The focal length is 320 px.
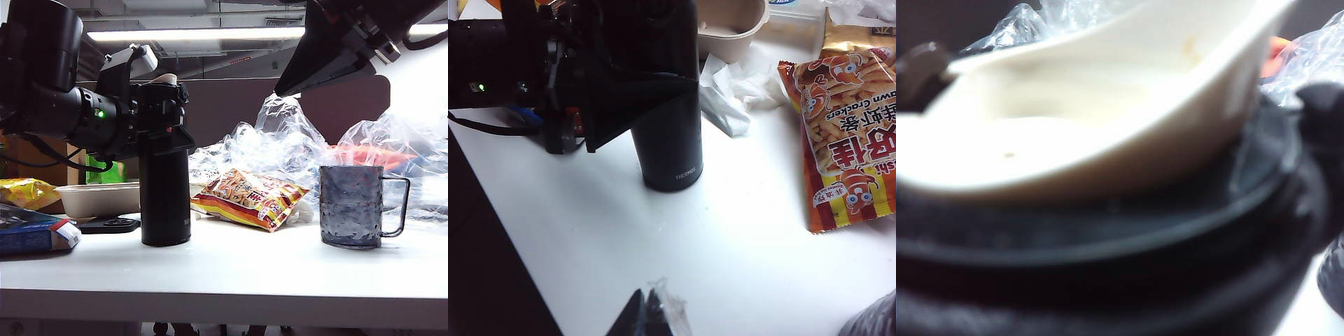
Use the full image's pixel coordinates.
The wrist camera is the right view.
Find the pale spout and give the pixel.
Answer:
(1105,105)

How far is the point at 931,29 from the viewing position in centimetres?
43.3

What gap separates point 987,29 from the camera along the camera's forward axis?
1.535ft

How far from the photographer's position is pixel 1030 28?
0.295 meters

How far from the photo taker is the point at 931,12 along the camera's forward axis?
0.423 metres

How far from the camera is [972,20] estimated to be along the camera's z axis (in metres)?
0.453

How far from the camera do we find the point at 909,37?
426 millimetres

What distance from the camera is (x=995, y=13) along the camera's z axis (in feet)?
1.514

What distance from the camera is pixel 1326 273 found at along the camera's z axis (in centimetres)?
24.1
